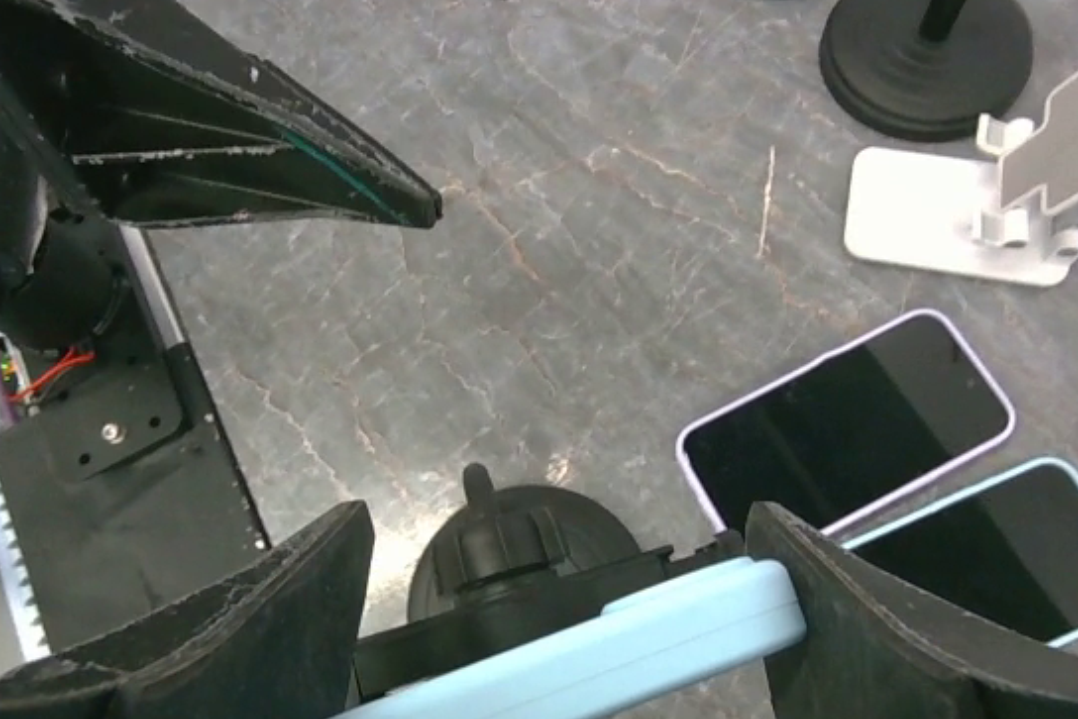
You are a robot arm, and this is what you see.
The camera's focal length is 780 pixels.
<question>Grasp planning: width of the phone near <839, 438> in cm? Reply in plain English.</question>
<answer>The breadth of the phone near <839, 438> is about 7.4 cm.</answer>
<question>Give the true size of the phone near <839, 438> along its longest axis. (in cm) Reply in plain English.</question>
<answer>The actual length of the phone near <839, 438> is close to 15.1 cm.</answer>
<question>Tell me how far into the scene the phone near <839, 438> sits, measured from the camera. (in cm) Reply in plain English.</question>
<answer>The camera sees the phone near <839, 438> at a depth of 36.4 cm.</answer>
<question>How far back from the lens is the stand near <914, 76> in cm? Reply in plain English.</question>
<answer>The distance from the camera to the stand near <914, 76> is 41.0 cm.</answer>
